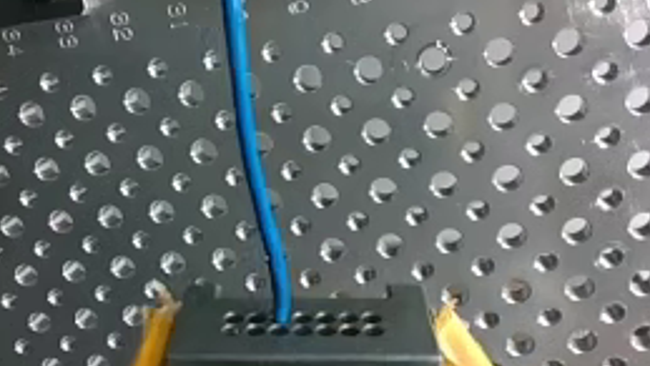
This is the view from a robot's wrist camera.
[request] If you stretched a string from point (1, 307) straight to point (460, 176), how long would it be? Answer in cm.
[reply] around 18.3 centimeters
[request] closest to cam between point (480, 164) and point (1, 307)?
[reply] point (480, 164)
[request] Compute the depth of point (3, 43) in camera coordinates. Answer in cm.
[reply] around 25.9 centimeters
